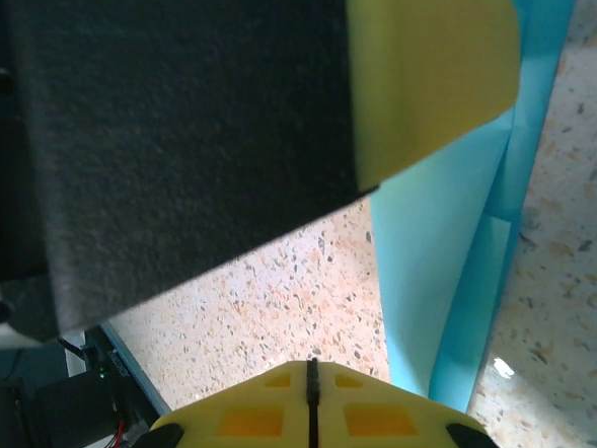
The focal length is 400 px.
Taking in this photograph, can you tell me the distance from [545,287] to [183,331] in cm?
20.8

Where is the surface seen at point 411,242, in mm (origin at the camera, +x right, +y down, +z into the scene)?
(31, 5, 107)

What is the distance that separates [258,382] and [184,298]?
0.166 meters

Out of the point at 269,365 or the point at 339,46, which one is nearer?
the point at 339,46

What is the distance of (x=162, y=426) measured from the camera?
0.207ft

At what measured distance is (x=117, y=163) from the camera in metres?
0.040

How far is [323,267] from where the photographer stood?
0.136 metres

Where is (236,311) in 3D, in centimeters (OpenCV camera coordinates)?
(-2.9, 4.2, 18.7)

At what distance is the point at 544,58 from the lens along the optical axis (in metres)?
0.076

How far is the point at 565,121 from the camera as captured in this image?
0.247 feet

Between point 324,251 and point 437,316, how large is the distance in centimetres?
4.4

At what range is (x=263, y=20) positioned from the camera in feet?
0.128

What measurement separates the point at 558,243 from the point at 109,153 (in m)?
0.083

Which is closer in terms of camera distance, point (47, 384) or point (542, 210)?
point (542, 210)

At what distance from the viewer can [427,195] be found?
0.331ft

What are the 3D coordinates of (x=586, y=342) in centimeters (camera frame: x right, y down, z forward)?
(5.9, 2.4, 7.8)

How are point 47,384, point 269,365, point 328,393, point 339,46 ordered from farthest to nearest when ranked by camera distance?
point 47,384 → point 269,365 → point 328,393 → point 339,46

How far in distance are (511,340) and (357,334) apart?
0.050 metres

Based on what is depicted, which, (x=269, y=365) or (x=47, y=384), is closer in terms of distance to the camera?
(x=269, y=365)

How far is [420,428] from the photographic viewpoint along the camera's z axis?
0.061 m

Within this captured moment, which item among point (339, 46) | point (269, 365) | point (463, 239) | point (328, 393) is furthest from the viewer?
point (269, 365)

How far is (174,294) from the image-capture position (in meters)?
0.244

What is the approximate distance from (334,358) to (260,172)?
11.2cm
